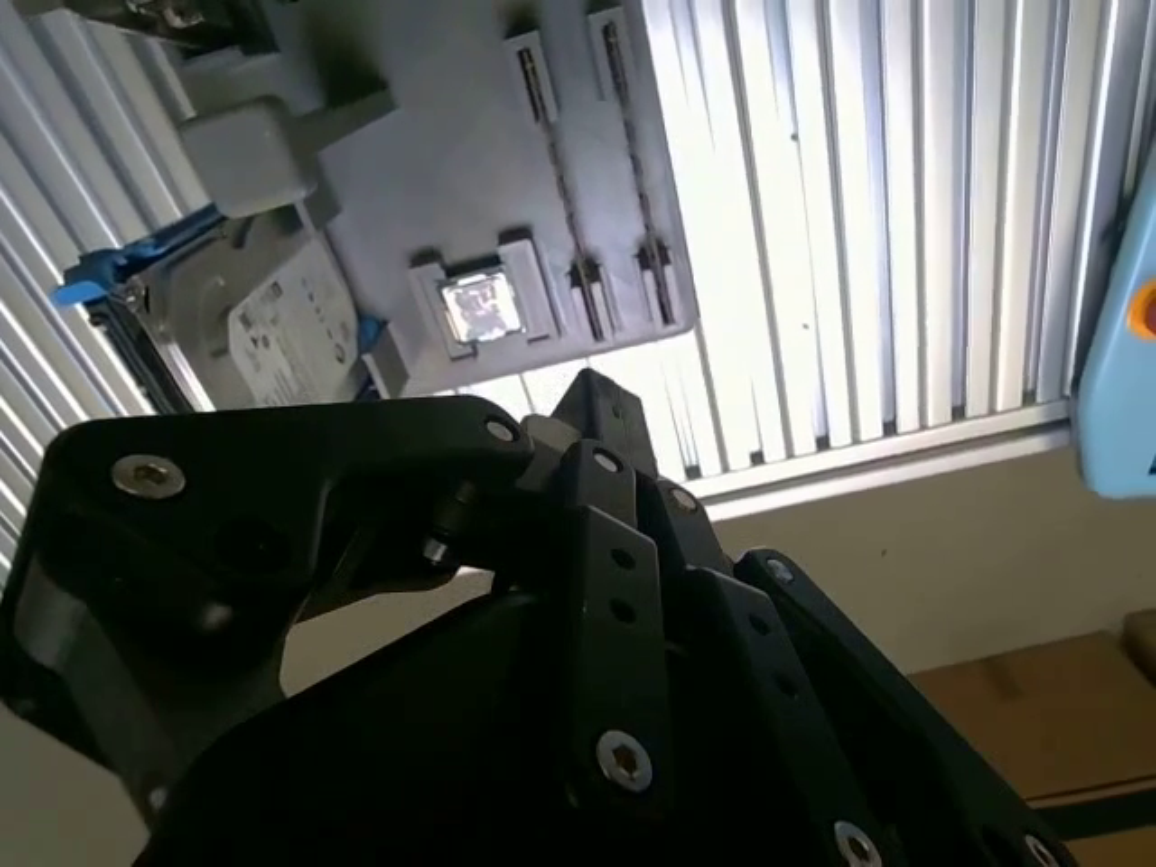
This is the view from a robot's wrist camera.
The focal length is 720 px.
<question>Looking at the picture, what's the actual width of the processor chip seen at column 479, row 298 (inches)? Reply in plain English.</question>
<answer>Side to side, the width of the processor chip seen at column 479, row 298 is about 1.4 inches.</answer>
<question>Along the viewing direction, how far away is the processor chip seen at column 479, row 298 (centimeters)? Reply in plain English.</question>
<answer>The processor chip seen at column 479, row 298 has a depth from the camera of 35.8 centimeters.</answer>
